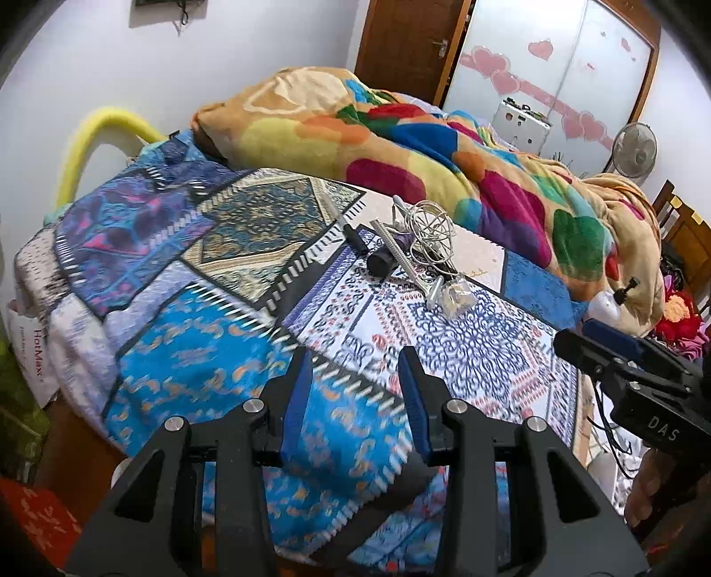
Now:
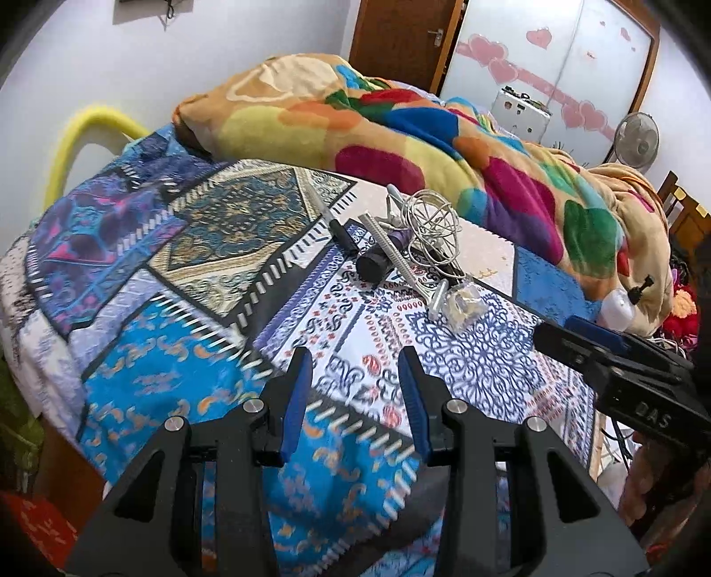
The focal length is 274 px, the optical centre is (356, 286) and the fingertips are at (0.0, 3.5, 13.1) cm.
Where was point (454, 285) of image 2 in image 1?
[448, 280]
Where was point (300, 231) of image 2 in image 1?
[318, 233]
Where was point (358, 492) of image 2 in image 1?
[368, 447]
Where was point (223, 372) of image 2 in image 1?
[255, 347]
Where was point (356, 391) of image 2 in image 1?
[367, 363]
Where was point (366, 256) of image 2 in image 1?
[375, 255]
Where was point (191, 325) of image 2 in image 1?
[225, 308]
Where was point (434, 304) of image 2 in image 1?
[431, 296]
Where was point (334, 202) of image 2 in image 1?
[347, 209]
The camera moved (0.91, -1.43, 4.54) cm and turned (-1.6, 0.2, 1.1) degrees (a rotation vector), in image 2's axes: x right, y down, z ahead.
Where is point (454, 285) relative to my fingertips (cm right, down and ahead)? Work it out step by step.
Same point in image 1: (448, 280)
Lens distortion: small
With the camera's turn undone = (448, 280) rotated by (1.6, -0.2, -1.1) degrees = (447, 271)
Parallax in y = 271 - 285 = -14 px
Pixels from centre = 271 - 286 = -15 px
Depth = (focal length * move down - pixels from centre * move ahead) / parallax = (274 * (-1.43) - (-15) * 4.54) / (-14) = (-391.82 - (-68.1)) / (-14) = -323.72 / (-14) = 23.1 cm
Right of the camera ≈ 8.7 cm
Down from the camera ≈ -0.1 cm
From the fingertips = (right, down, depth) - fingertips = (8.7, -0.1, 23.1) - (0.0, 3.5, 13.1) = (8.7, -3.6, 10.0) cm
Between the fingers? no
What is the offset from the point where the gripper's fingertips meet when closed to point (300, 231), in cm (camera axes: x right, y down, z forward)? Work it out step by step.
Same point in image 1: (318, 233)
Lens distortion: small
With the camera's turn undone = (318, 233) rotated by (1.6, -0.2, -1.1) degrees = (316, 226)
Parallax in x = 316 - 300 = 16 px
Pixels from centre = 316 - 356 = -40 px
Depth = (focal length * move right - pixels from centre * move ahead) / parallax = (274 * 0.91 - (-40) * 4.54) / 16 = (249.34 - (-181.6)) / 16 = 430.94 / 16 = 26.9 cm
Right of the camera ≈ -5.7 cm
Down from the camera ≈ -5.6 cm
From the fingertips = (right, down, depth) - fingertips = (-5.7, -5.6, 26.9) - (0.0, 3.5, 13.1) = (-5.7, -9.1, 13.8) cm
Between the fingers? no
